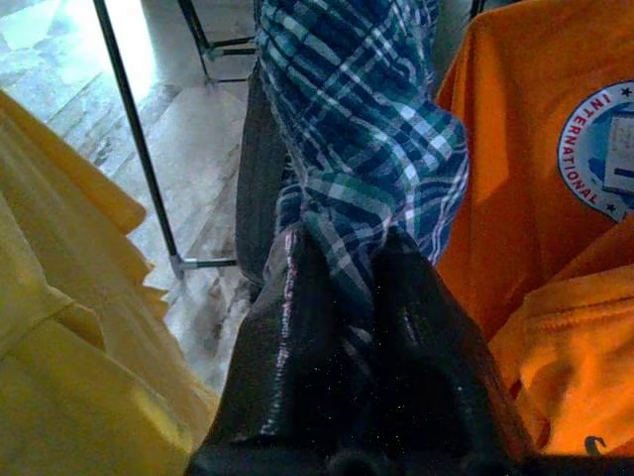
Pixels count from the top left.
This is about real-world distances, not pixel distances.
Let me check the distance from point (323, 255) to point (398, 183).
0.025 m
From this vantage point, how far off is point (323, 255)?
0.071 m
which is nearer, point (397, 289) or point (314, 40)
Point (397, 289)
